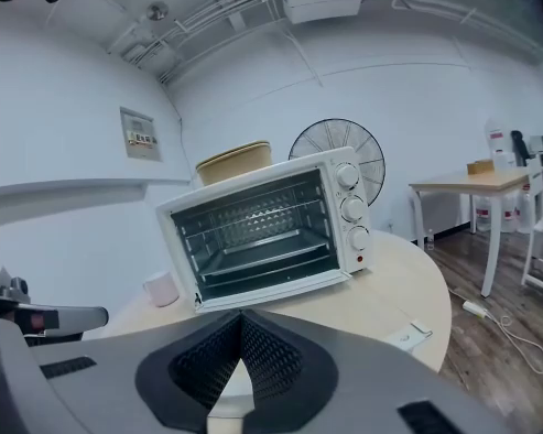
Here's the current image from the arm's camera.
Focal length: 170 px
Please tell me the depth of the surface at [118, 148] as seen from the camera.
a: 207 centimetres b: 97 centimetres c: 141 centimetres
Answer: b
the depth at the surface at [118, 257]?
a: 163 centimetres b: 293 centimetres c: 90 centimetres
Answer: c
distance camera the surface at [113, 174]
a: 89 centimetres b: 189 centimetres
Answer: a
Does the surface at [123, 107] lie farther from the camera than the surface at [106, 279]?
a: No b: Yes
Answer: b
From the camera's point of view, is the surface at [177, 216] or the surface at [151, 215] farther away?
a: the surface at [177, 216] b: the surface at [151, 215]
Answer: b
How far apart are the surface at [123, 107] and the surface at [151, 215] in real space, point to point?
a: 110 centimetres b: 51 centimetres
Answer: a
